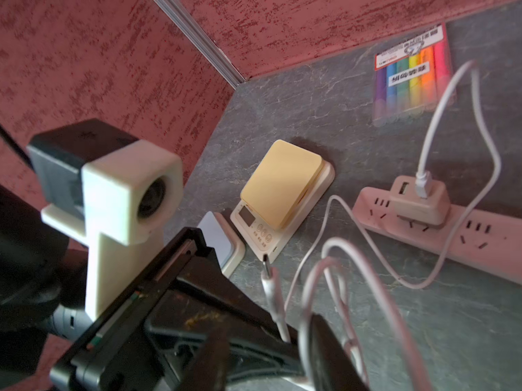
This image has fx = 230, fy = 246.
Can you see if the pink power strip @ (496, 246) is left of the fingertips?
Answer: no
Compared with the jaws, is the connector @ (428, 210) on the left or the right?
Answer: right
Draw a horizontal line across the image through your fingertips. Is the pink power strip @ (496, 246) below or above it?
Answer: above
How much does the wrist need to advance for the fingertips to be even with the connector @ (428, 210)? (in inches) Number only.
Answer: 4.4
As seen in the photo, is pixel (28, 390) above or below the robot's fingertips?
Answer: below
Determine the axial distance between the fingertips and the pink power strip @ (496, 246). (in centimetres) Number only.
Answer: 9.3
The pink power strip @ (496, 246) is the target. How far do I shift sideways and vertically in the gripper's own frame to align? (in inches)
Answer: 7.5 right, then 1.1 down
